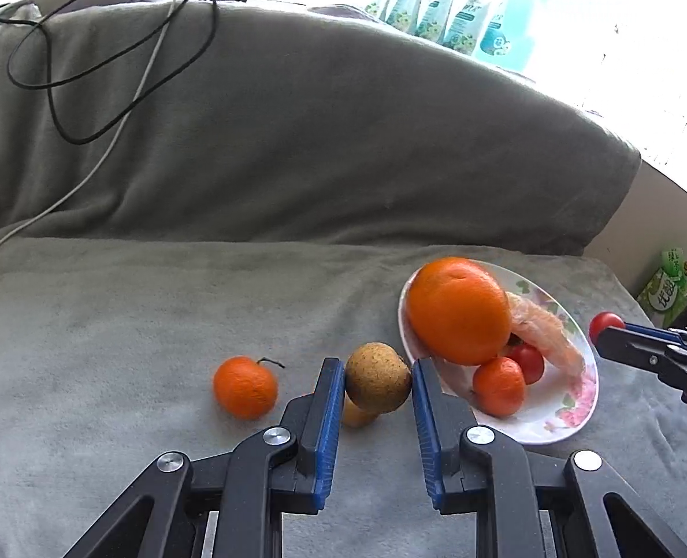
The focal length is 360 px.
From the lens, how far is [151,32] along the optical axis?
0.189 meters

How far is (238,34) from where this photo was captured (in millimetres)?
212

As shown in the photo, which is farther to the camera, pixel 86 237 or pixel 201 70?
pixel 86 237

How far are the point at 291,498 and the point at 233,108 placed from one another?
10.70 inches

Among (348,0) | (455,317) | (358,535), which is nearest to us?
(358,535)

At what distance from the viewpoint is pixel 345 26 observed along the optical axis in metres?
0.228

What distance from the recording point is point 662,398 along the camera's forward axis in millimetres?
255

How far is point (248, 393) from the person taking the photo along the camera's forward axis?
17.5cm

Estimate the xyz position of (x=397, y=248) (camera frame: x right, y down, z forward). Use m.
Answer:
(0.055, -0.031, 0.356)

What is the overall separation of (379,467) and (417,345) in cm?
8.4

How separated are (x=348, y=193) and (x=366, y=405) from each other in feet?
0.803

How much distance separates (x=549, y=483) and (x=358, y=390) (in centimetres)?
7.5

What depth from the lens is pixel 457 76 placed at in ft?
0.882

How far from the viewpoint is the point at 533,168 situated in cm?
35.2

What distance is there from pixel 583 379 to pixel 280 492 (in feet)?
0.871

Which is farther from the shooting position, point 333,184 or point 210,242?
point 333,184

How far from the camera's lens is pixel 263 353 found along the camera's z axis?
0.738 ft

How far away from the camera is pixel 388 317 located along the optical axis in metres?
0.273

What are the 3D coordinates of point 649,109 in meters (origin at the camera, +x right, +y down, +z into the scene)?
(1.489, -0.856, 1.113)

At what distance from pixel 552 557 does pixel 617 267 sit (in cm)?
65.3

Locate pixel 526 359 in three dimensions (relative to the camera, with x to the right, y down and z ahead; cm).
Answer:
(13.4, 6.0, 23.4)

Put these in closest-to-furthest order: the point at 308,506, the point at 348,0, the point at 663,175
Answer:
the point at 308,506 < the point at 663,175 < the point at 348,0

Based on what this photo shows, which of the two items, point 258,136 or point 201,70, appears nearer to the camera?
point 201,70
